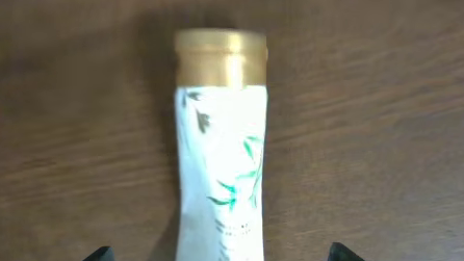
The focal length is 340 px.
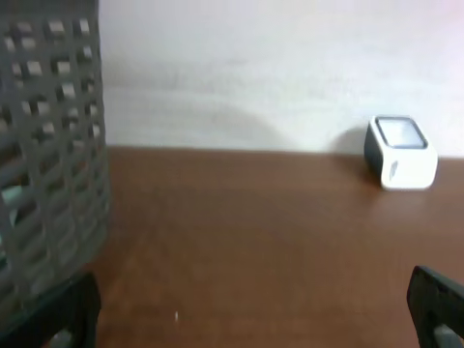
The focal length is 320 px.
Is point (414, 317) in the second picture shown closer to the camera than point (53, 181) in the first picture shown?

Yes

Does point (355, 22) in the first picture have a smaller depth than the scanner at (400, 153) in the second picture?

Yes

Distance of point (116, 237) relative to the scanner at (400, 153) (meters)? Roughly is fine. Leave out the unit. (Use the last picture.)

0.43

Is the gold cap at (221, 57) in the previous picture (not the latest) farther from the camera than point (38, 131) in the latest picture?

No

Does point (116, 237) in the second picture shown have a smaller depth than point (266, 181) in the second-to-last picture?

No

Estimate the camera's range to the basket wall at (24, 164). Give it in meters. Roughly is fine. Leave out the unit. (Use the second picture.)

0.23

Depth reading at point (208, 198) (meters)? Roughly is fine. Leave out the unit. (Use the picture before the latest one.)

0.17

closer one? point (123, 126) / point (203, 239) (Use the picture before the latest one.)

point (203, 239)

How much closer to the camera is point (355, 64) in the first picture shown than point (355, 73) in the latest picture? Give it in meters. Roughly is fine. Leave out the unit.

0.35

